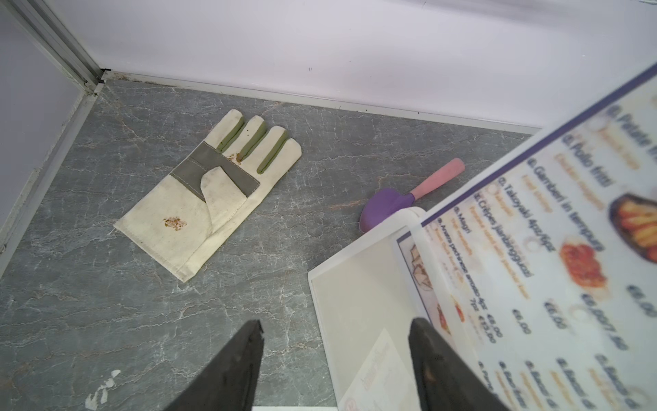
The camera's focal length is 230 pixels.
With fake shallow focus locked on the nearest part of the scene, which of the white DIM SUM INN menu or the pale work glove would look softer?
the pale work glove
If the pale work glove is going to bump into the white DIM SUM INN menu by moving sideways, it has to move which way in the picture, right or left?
right
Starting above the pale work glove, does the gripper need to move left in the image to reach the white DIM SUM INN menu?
no
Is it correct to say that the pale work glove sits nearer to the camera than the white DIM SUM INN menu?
no
